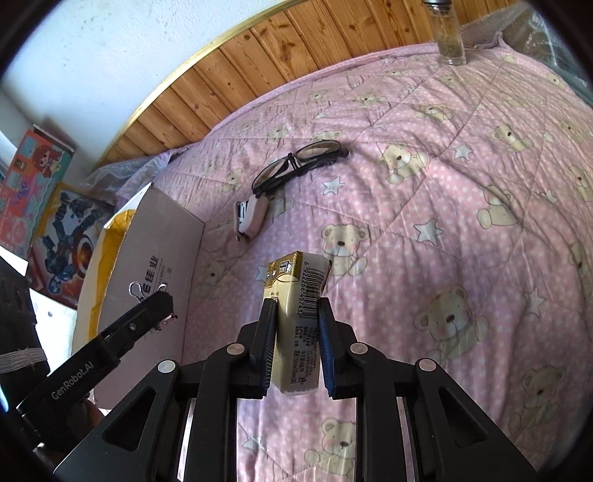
- the spot at (298, 149) observed depth (mm): 304
- depth gap the spot at (224, 197) vs the spot at (234, 240) (mm): 71
- closer one (the spot at (224, 428), the spot at (441, 345)): spot at (224, 428)
- d(the spot at (224, 197), the spot at (224, 428)) (mm): 373
- spatial distance the spot at (187, 246) to the spot at (234, 240) (mm): 81
- distance camera to the spot at (187, 246) (mm): 320
- the spot at (221, 210) z distance from camera (mm): 364
